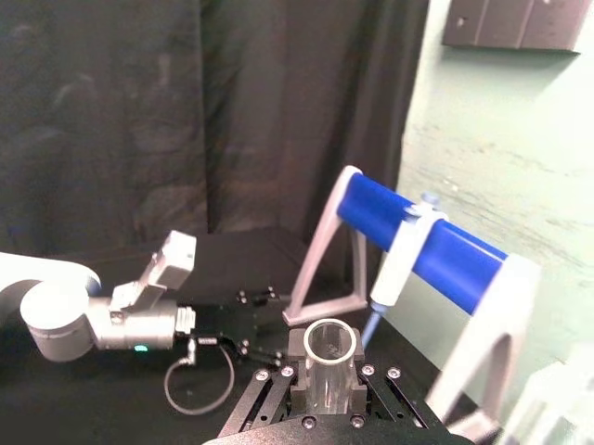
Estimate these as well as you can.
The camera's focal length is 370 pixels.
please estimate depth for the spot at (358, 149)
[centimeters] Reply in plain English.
The depth of the spot at (358, 149) is 90.1 cm.
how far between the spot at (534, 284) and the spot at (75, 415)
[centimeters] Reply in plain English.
The Euclidean distance from the spot at (534, 284) to the spot at (75, 415) measures 52.6 cm.
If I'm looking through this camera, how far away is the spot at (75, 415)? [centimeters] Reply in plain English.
The spot at (75, 415) is at a depth of 43.4 cm.
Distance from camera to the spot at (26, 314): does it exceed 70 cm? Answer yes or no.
no
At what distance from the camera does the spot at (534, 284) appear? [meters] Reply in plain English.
Along the camera's viewing axis, the spot at (534, 284) is 0.338 m out.
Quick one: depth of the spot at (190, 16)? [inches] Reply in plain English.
In this image, the depth of the spot at (190, 16) is roughly 26.0 in.
